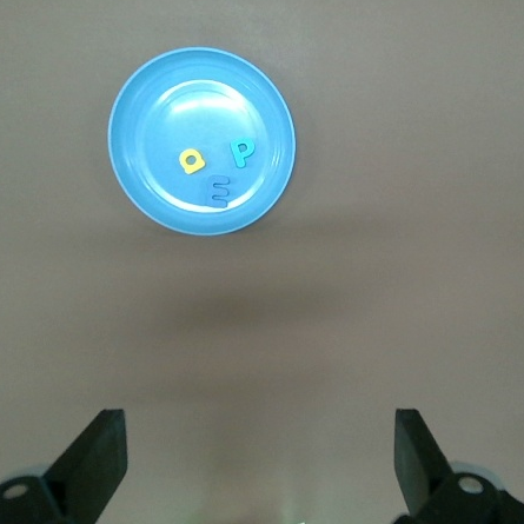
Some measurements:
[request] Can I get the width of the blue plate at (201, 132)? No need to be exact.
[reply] About 20 cm
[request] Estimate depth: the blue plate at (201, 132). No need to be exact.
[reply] About 50 cm
